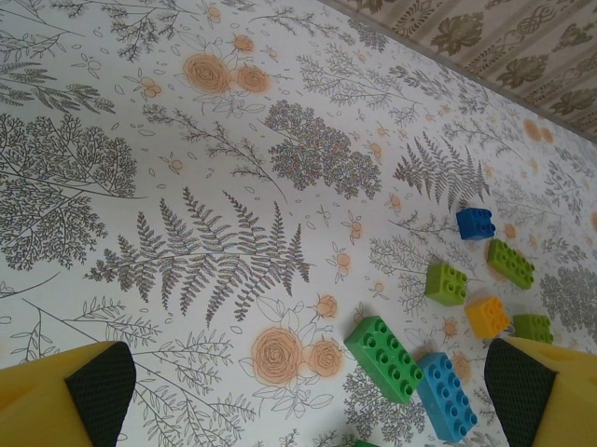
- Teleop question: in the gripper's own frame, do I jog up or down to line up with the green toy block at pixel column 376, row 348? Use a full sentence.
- For pointing at the green toy block at pixel column 376, row 348, the required vertical shift in the tool frame is down.
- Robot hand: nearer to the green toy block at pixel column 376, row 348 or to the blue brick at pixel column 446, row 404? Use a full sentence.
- Of the blue brick at pixel column 446, row 404 and the green toy block at pixel column 376, row 348, the fingertips are closer to the green toy block.
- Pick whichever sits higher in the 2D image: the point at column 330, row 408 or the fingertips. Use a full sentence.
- In the 2D image, the fingertips appear higher than the point at column 330, row 408.
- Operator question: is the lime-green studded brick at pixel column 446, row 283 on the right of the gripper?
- yes
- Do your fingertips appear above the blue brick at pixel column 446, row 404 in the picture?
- Yes.
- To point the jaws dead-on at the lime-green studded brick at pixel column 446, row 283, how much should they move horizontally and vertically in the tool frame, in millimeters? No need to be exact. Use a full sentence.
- The sideways and vertical offset from the gripper's axis to the lime-green studded brick at pixel column 446, row 283 is 132 millimetres to the right and 125 millimetres down.
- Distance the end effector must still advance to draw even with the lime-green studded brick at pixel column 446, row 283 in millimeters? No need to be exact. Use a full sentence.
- For the fingertips to be even with the lime-green studded brick at pixel column 446, row 283, the arm must advance 210 millimetres.
